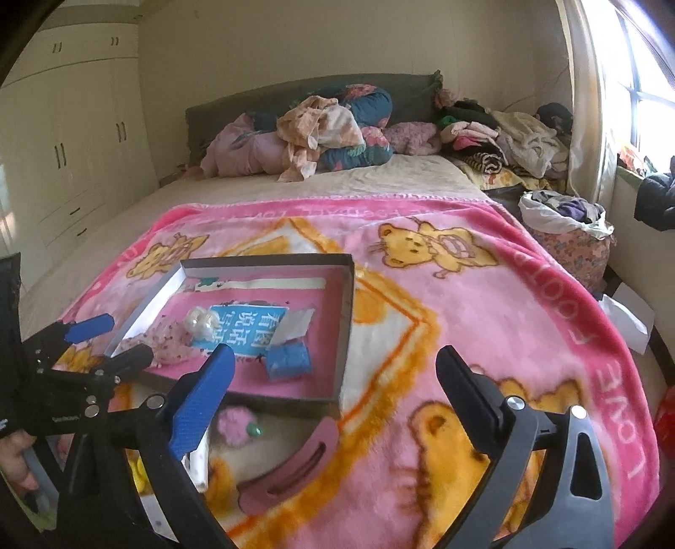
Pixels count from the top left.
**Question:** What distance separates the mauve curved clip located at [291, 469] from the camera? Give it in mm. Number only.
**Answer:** 146

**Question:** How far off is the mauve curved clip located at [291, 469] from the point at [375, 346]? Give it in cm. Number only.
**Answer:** 15.7

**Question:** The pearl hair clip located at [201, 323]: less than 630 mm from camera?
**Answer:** Yep

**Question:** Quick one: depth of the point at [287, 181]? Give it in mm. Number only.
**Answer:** 999

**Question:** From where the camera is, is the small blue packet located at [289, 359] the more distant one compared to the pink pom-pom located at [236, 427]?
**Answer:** Yep

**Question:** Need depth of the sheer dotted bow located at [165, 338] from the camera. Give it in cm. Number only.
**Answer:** 26.4

